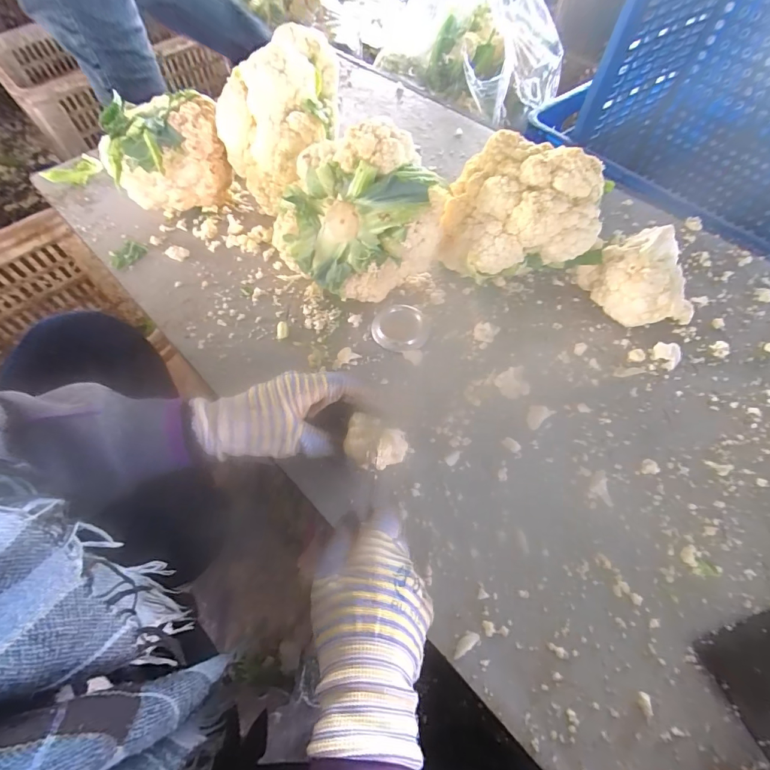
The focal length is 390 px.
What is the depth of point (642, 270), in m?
0.37
